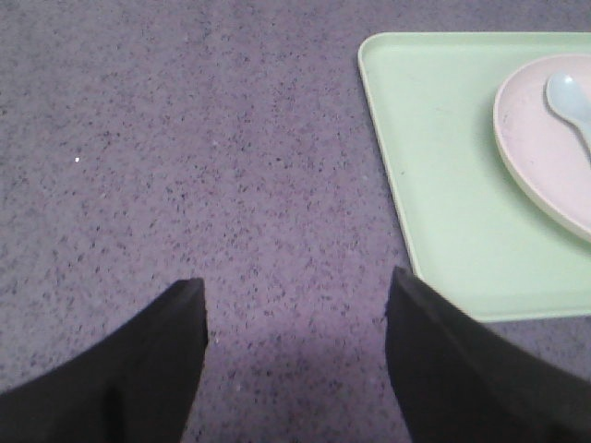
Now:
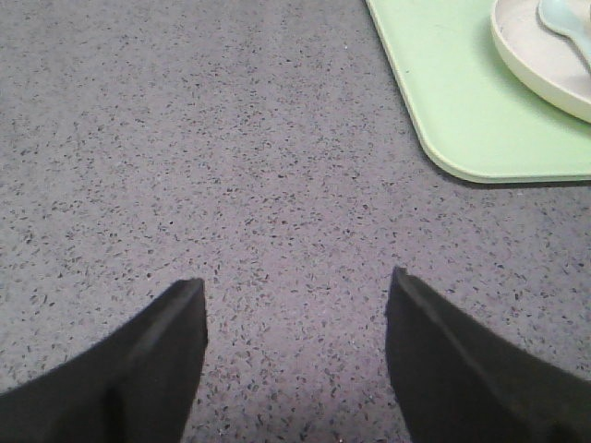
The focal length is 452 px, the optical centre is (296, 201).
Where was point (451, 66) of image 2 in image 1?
[448, 165]
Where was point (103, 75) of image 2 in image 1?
[83, 183]
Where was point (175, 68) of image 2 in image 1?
[159, 172]
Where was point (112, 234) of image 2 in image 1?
hidden
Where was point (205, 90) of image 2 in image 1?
[189, 201]
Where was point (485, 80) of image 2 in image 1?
[483, 183]
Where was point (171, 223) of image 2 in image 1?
hidden
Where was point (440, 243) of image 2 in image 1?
hidden
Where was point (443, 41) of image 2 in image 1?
[442, 129]
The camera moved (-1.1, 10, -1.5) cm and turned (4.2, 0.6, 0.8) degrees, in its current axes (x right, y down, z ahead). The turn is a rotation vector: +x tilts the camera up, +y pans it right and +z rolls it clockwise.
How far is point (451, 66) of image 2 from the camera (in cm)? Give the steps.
Same point in image 1: (448, 165)
Lens distortion: small
With the camera's turn undone = (448, 165) rotated by (-4.2, -0.6, -0.8) degrees = (442, 196)
Parallax in y = 196 − 66 = 130 px
Pixels from centre = 196 − 201 = -5 px
Depth = (focal length × move down − pixels from centre × move ahead) / parallax = (452 × 10 − (-5) × (-1.5)) / 130 = (4520 − 7.5) / 130 = 4512.5 / 130 = 34.7 cm
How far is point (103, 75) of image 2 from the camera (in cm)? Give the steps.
Same point in image 1: (83, 183)
Lens distortion: small
With the camera's turn undone = (83, 183) rotated by (-4.2, -0.6, -0.8) degrees = (77, 219)
Parallax in y = 219 − 75 = 144 px
Pixels from centre = 219 − 201 = 18 px
Depth = (focal length × move down − pixels from centre × move ahead) / parallax = (452 × 10 − 18 × (-1.5)) / 144 = (4520 − (-27)) / 144 = 4547 / 144 = 31.6 cm
